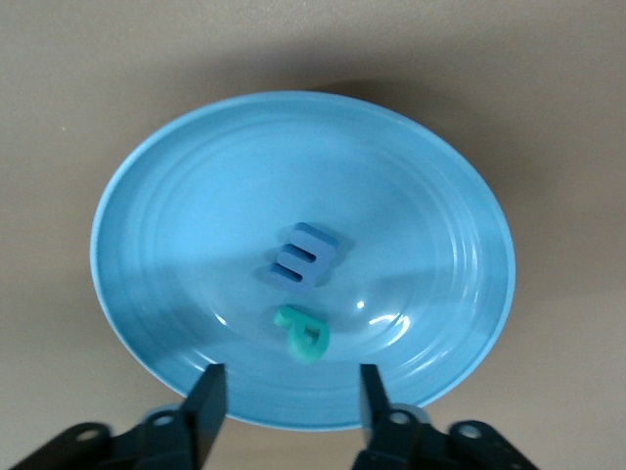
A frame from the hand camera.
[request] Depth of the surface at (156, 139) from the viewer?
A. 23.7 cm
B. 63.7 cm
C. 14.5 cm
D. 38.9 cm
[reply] C
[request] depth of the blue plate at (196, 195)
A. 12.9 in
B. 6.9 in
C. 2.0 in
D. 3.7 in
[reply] B
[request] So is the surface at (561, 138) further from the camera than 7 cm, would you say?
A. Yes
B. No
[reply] A
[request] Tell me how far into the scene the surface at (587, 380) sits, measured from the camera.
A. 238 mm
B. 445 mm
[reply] A
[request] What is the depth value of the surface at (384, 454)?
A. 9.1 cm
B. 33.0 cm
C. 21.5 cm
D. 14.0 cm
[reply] A
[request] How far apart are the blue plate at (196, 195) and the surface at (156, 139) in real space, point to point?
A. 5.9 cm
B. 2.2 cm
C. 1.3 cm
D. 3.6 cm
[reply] D
